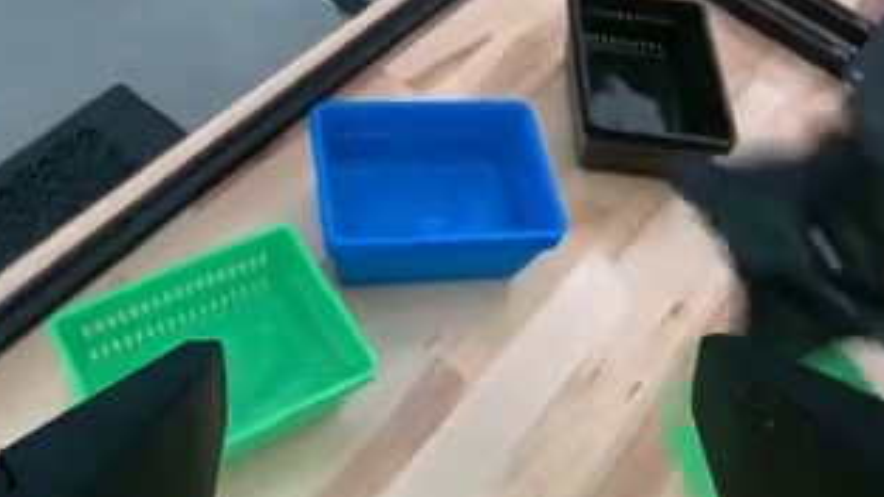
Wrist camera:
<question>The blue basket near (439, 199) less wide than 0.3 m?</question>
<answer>Yes</answer>
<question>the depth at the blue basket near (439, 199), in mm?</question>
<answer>About 660 mm.</answer>
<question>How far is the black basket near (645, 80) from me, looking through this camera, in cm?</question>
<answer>Estimated at 76.9 cm.</answer>
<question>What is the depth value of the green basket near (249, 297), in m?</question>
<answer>Roughly 0.600 m from the viewpoint.</answer>
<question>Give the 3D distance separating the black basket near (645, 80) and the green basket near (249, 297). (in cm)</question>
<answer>Around 39.1 cm, point to point.</answer>
